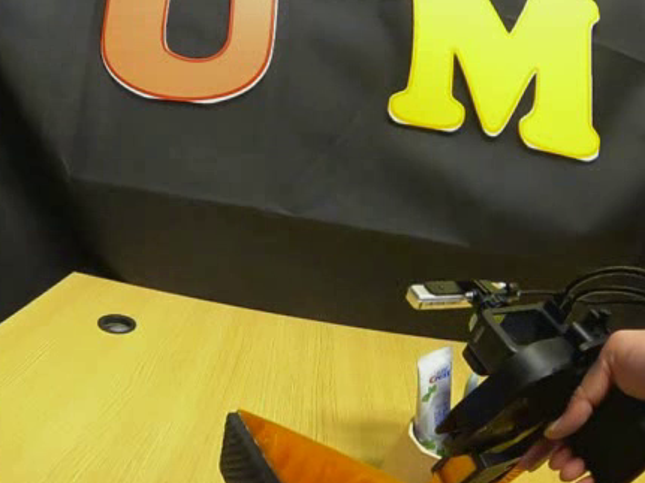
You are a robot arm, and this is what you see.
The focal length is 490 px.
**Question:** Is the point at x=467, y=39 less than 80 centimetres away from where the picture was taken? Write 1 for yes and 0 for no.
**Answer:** 1

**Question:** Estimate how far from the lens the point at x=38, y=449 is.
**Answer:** About 34.1 centimetres from the camera.

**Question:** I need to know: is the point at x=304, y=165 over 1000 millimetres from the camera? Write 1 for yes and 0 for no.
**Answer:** 0

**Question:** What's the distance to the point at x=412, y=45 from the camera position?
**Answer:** Approximately 62.9 centimetres.

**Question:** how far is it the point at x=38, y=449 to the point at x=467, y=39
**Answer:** Roughly 77.0 centimetres.

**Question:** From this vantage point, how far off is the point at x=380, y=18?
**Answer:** Around 61.9 centimetres.

